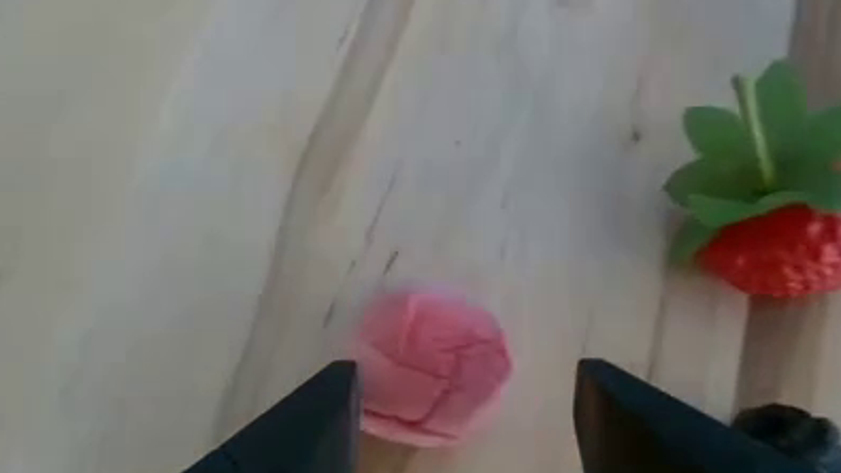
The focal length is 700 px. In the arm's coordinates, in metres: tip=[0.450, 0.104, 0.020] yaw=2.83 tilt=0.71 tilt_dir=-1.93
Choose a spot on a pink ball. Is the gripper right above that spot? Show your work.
Pink ball: at (429, 350)
Spot straight below the gripper: (469, 399)
Gap right in the image ≈ -0.007 m
Gap up in the image ≈ 0.008 m
Image right, in the arm's axes = (cos(yaw), sin(yaw)) = (cos(2.83), sin(2.83)) = (-0.952, 0.307)
Image up, in the arm's axes = (-sin(yaw), cos(yaw)) = (-0.307, -0.952)
Move = gap right * image right + gap up * image up = -0.007 * (-0.952, 0.307) + 0.008 * (-0.307, -0.952) = (0.004, -0.010) m
Goal = tip + move = (0.450, 0.104) + (0.004, -0.010) = (0.454, 0.094) m
Distance to move = sqrt(0.004^2 + (-0.010)^2) = 0.011 m
Lined up (within 0.02 m)? 0.011 < 0.02, so yes
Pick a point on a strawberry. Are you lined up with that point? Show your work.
Strawberry: at (784, 203)
Spot straight below the gripper: (469, 399)
Gap right in the image ≈ 0.057 m
Gap up in the image ≈ 0.034 m
Image right, in the arm's axes = (cos(yaw), sin(yaw)) = (cos(2.83), sin(2.83)) = (-0.952, 0.307)
Image up, in the arm's axes = (-sin(yaw), cos(yaw)) = (-0.307, -0.952)
Move = gap right * image right + gap up * image up = 0.057 * (-0.952, 0.307) + 0.034 * (-0.307, -0.952) = (-0.065, -0.015) m
Goal = tip + move = (0.450, 0.104) + (-0.065, -0.015) = (0.385, 0.089) m
Distance to move = sqrt((-0.065)^2 + (-0.015)^2) = 0.067 m
Lined up (within 0.02 m)? 0.067 >= 0.02, so no
